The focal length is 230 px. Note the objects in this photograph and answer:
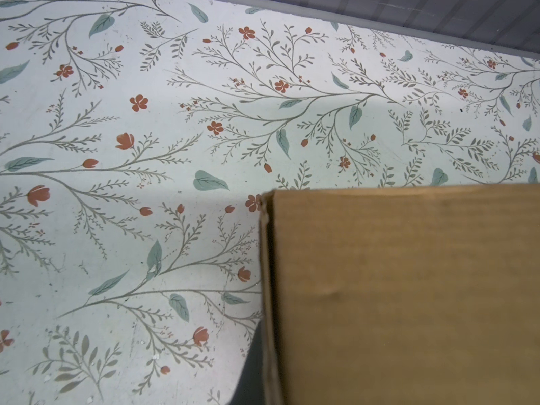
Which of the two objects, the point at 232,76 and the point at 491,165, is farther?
the point at 491,165

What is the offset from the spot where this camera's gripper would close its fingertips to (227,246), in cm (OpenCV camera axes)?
(-3.8, -1.4, 10.2)

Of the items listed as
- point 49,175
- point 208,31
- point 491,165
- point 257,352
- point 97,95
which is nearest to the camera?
point 257,352

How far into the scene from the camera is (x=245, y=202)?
0.693ft

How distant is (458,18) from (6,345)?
614mm

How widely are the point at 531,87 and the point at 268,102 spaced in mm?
414

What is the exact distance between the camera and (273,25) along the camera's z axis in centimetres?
27.6

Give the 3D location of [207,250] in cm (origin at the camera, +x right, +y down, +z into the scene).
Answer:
(-5.3, 3.8, 19.4)

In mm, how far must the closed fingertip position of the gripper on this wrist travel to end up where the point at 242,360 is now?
107

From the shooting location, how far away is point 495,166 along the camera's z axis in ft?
0.928

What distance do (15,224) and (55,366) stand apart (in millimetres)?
102

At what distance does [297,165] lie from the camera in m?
0.231

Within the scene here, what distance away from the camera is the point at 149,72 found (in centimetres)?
22.9

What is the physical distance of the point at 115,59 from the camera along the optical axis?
0.225 metres

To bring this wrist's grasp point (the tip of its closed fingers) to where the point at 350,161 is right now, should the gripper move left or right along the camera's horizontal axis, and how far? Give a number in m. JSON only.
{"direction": "right", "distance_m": 0.086}

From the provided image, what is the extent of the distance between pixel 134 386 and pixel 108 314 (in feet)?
0.167

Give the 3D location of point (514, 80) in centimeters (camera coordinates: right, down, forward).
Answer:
(36.7, -17.2, 33.6)

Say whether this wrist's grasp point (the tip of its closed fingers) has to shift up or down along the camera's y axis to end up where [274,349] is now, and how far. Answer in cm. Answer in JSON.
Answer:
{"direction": "up", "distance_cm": 2.3}

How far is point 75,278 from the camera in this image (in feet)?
0.563

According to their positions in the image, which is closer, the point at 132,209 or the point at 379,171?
the point at 132,209

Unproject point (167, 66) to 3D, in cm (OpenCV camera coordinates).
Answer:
(-10.5, -13.1, 23.4)

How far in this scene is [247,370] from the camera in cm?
7.0

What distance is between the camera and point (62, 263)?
173mm

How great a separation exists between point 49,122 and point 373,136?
1.037ft

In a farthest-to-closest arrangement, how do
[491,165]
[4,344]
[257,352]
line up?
1. [491,165]
2. [4,344]
3. [257,352]

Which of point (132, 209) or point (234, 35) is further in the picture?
point (234, 35)

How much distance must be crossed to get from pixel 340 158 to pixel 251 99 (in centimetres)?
11.2
